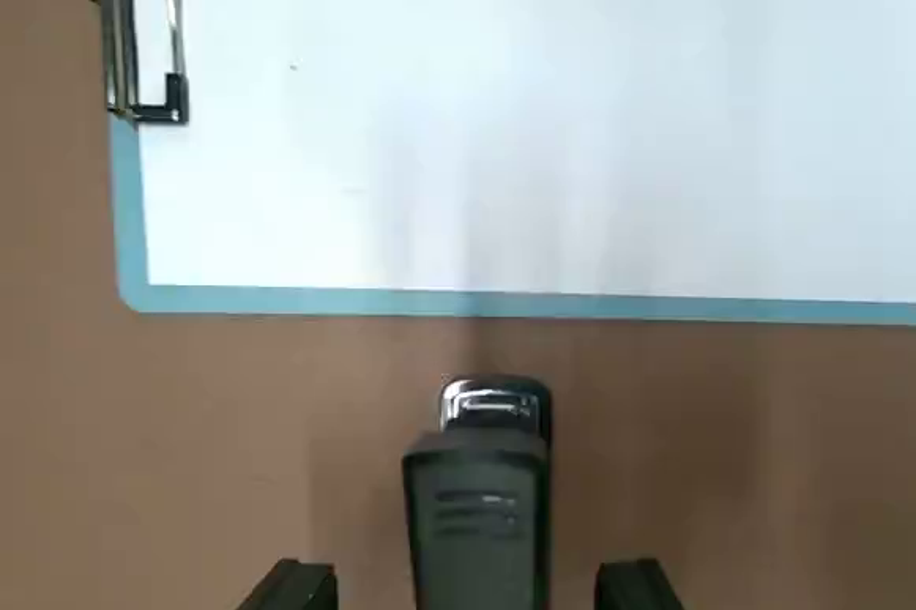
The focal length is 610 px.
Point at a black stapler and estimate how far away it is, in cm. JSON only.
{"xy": [478, 531], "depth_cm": 14.3}
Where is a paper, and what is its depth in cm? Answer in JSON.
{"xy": [569, 137], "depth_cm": 20.6}
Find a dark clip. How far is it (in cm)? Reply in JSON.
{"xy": [145, 65], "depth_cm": 20.4}
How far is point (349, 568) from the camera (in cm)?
22.7
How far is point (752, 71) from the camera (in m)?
0.203
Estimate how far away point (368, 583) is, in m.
0.228
